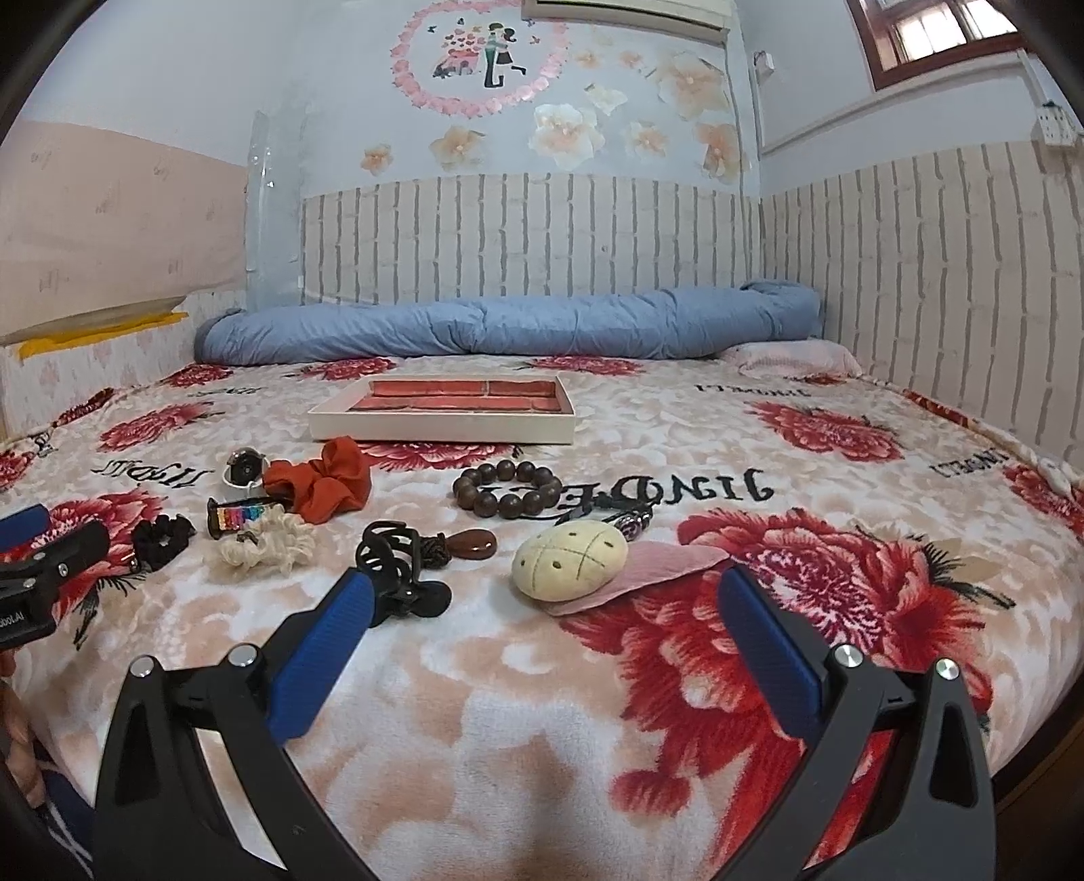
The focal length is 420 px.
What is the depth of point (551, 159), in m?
1.268
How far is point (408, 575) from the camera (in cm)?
19.4
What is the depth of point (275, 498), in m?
0.290
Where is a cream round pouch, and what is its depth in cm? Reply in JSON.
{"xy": [566, 561], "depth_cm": 19.6}
